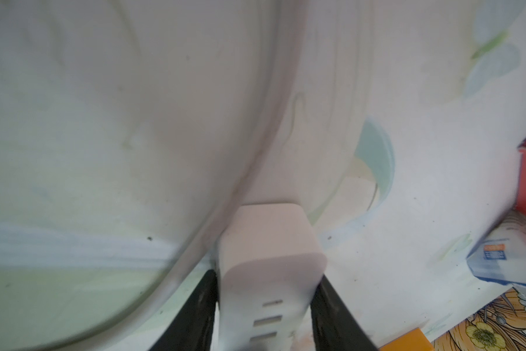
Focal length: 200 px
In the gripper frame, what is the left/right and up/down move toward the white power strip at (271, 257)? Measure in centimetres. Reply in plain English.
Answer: Move 0.2 centimetres right and 3.3 centimetres up.
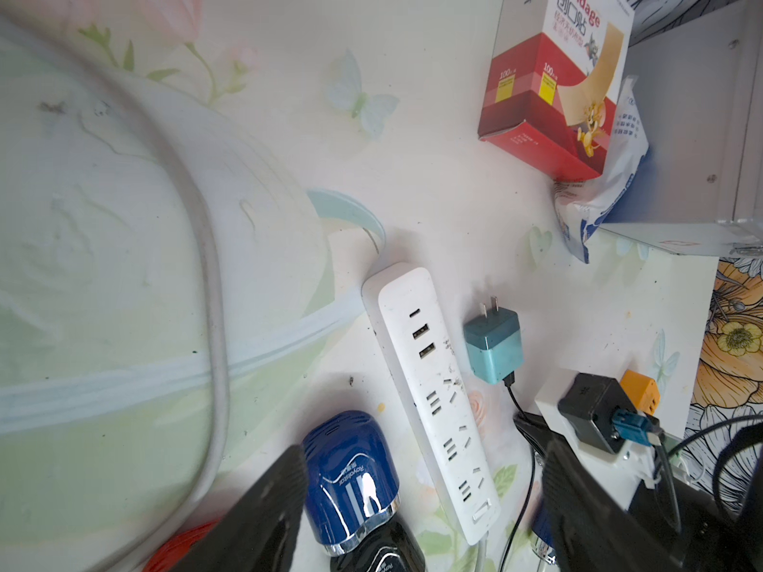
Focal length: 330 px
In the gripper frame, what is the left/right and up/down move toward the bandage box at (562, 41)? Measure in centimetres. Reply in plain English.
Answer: Move 9.3 centimetres right and 12.5 centimetres up.
